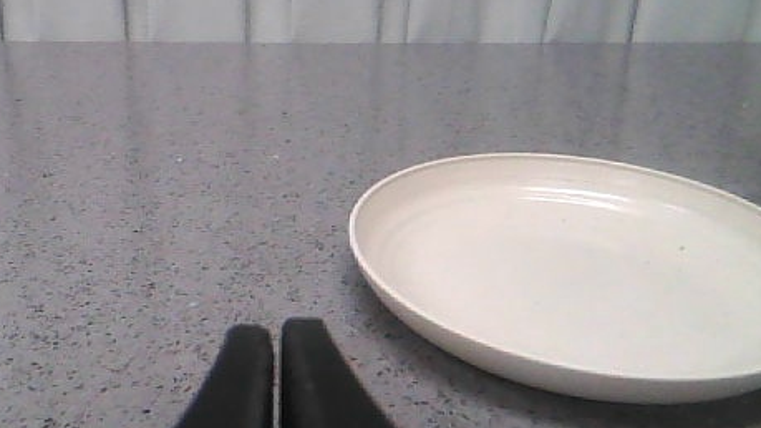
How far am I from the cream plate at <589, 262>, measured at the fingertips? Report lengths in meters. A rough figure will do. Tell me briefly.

About 0.29 m straight-line.

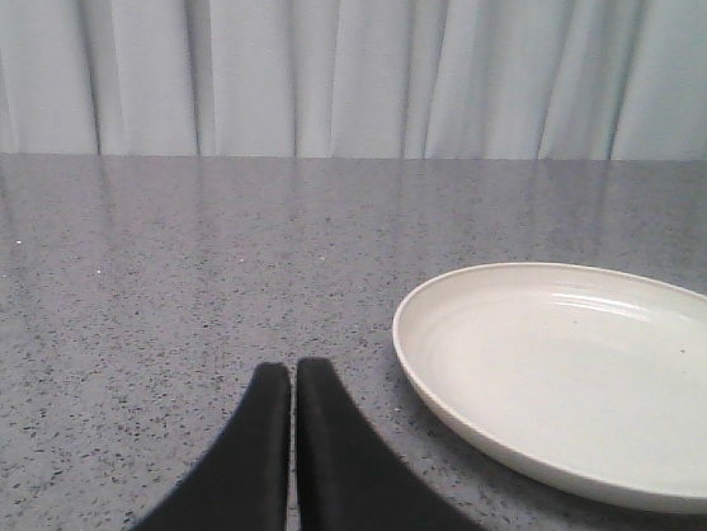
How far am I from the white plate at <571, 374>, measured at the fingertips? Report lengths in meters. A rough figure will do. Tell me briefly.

About 0.25 m straight-line.

